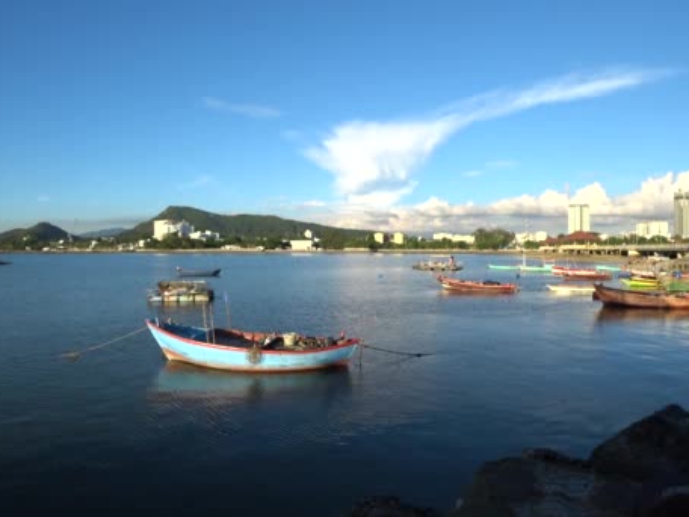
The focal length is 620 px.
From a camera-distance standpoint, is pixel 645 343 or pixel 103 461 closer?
pixel 103 461

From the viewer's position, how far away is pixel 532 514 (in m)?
8.75

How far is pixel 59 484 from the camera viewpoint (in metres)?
13.5

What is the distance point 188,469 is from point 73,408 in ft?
23.2

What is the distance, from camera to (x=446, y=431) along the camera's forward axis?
55.0 feet

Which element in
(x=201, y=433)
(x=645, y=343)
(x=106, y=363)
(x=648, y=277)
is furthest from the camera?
(x=648, y=277)

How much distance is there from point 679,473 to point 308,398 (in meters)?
12.7

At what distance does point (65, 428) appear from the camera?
682 inches

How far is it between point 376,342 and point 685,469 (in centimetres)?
2251

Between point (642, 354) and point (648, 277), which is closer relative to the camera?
point (642, 354)

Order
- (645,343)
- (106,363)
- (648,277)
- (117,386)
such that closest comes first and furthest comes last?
1. (117,386)
2. (106,363)
3. (645,343)
4. (648,277)

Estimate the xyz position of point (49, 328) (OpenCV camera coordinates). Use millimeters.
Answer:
(-17667, 4213, 37065)

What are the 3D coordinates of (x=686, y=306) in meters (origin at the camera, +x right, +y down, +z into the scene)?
(25.39, 3.54, 45.38)

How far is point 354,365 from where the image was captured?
25.7 metres

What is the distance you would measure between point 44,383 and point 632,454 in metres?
20.2

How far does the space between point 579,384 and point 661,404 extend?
3.19 meters

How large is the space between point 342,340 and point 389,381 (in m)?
2.78

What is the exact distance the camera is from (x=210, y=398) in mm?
20556

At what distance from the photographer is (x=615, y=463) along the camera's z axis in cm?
1039

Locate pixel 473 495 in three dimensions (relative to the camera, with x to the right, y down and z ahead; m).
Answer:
(2.02, 3.70, 9.62)

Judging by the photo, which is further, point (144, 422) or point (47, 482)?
point (144, 422)

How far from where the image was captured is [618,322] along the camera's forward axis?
4022cm

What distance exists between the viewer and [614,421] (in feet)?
57.5
